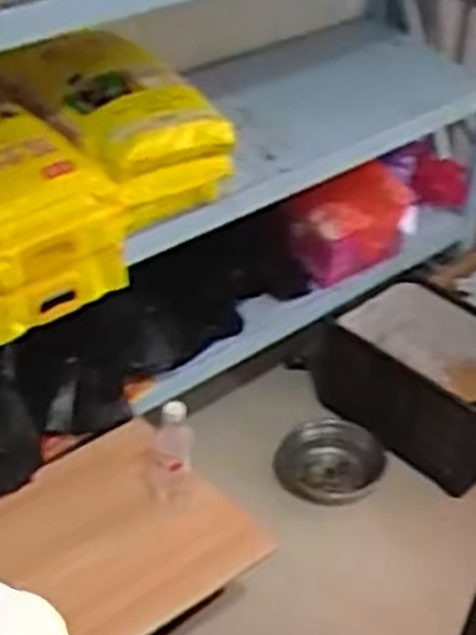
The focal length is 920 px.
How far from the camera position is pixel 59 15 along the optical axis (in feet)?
4.275

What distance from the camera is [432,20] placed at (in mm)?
2438

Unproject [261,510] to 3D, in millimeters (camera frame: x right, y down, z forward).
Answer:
(49, 404, 1898)

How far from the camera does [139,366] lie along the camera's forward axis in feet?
5.637

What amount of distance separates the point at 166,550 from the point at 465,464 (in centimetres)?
73.1

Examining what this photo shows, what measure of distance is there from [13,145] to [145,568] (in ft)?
2.260

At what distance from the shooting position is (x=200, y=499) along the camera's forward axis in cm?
154.5

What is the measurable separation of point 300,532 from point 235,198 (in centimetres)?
70.0

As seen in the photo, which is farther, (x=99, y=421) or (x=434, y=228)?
(x=434, y=228)

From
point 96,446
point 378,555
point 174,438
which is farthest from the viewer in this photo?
point 378,555

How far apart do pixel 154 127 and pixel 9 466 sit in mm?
603

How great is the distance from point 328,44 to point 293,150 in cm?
52.1

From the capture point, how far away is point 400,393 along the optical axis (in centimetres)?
193.9

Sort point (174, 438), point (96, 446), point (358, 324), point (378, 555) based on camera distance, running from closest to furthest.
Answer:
1. point (174, 438)
2. point (96, 446)
3. point (378, 555)
4. point (358, 324)

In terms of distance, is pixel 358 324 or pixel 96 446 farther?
pixel 358 324

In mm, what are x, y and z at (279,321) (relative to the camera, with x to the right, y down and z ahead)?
(87, 10, 1905)

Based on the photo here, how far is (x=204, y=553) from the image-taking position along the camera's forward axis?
148.5 cm

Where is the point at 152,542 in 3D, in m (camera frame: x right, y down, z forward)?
(-0.142, 0.373, 1.498)

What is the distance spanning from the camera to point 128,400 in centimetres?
170.2

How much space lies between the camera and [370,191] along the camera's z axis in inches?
72.78

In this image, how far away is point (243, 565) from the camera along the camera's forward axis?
58.89 inches

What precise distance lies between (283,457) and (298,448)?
38mm

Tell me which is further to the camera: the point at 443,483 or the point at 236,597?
the point at 443,483
